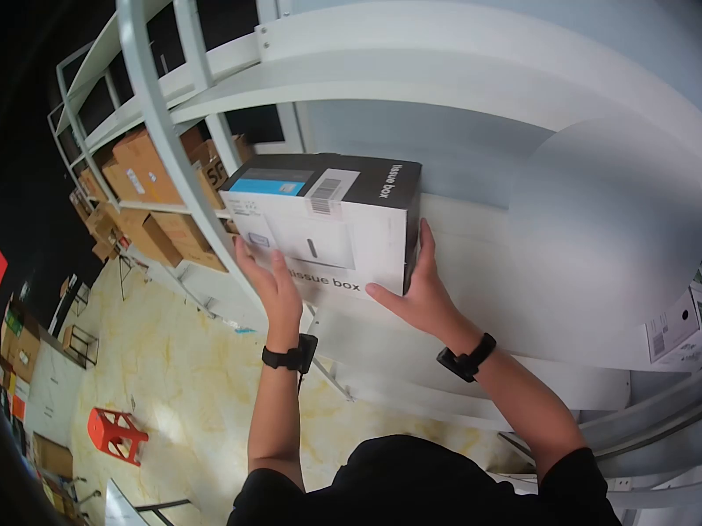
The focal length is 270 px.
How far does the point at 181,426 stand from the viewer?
4.352ft

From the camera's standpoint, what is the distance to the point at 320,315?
865 millimetres

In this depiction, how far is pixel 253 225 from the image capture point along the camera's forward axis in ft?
1.340

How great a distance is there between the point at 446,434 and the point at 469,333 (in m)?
1.191

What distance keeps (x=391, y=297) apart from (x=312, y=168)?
0.212 metres

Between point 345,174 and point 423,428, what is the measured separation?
1324mm

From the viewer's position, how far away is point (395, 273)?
1.264 ft

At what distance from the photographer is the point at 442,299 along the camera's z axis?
351 millimetres

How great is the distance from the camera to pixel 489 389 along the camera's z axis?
310 mm

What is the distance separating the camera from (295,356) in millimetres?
409

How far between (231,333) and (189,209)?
1.787 metres

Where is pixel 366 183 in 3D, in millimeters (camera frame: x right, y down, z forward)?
(17, -97, 321)

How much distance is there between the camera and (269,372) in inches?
15.07

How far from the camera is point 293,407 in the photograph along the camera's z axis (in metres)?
0.387

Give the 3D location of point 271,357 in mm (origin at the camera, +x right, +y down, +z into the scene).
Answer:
(-127, 145, 391)

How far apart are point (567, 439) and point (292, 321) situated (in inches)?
17.55

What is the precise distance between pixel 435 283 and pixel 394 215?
12.1cm

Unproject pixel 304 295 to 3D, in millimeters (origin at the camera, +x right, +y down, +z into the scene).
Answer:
(-89, 62, 505)
